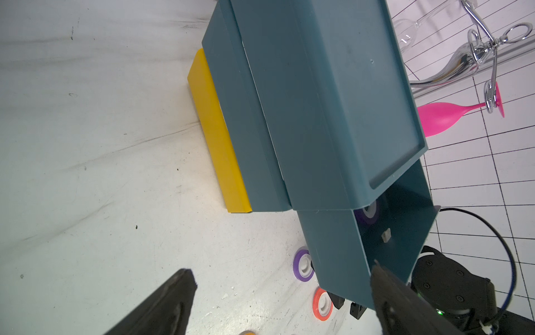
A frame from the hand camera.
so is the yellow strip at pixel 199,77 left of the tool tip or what Yes
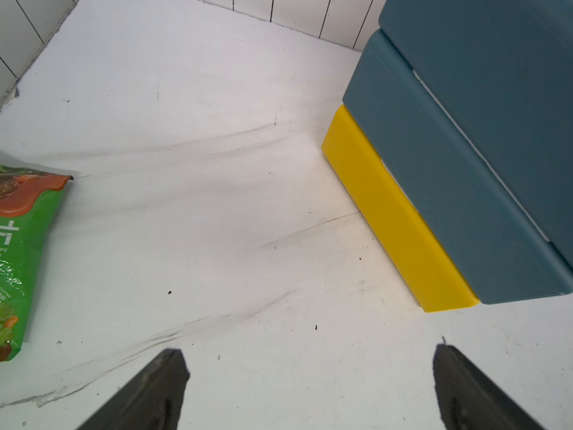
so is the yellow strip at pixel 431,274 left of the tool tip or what No
